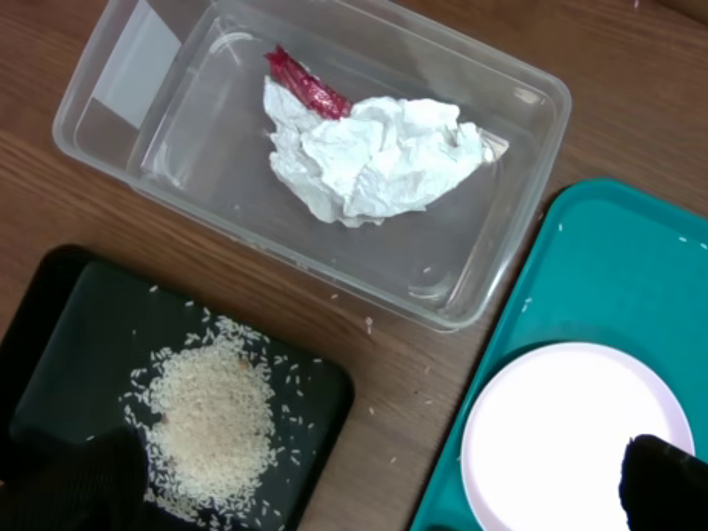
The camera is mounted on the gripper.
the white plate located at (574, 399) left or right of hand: right
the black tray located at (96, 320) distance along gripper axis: 0.292 m
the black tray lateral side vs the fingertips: left
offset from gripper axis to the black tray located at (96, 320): left 0.247 m, down 0.146 m
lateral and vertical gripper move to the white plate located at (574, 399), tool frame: right 0.157 m, down 0.202 m
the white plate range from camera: 0.416 m
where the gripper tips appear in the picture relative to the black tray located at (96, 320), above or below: below
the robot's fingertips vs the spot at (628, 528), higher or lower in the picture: higher
